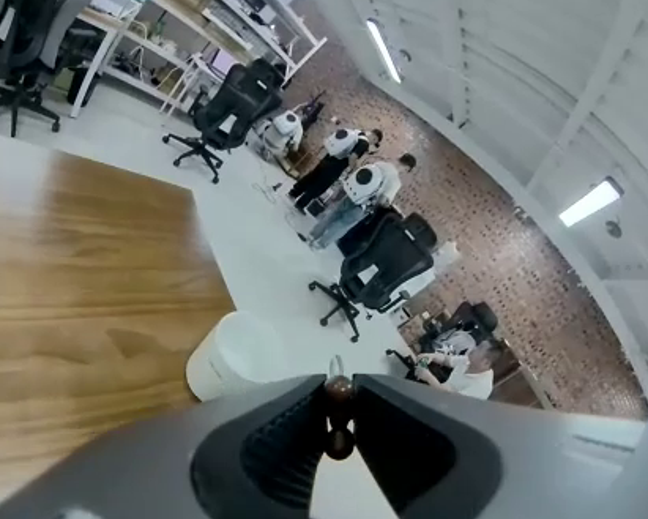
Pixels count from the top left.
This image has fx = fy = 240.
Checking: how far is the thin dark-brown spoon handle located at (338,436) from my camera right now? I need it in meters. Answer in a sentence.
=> In this image, the depth of the thin dark-brown spoon handle located at (338,436) is roughly 0.093 m.
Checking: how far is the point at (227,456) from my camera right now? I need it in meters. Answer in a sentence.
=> In this image, the depth of the point at (227,456) is roughly 0.050 m.
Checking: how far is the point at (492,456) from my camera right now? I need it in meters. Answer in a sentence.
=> In this image, the depth of the point at (492,456) is roughly 0.041 m.
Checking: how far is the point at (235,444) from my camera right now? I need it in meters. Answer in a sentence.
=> In this image, the depth of the point at (235,444) is roughly 0.055 m.
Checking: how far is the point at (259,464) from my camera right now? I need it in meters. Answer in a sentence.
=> In this image, the depth of the point at (259,464) is roughly 0.061 m.
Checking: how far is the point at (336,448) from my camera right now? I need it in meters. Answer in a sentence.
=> In this image, the depth of the point at (336,448) is roughly 0.091 m.
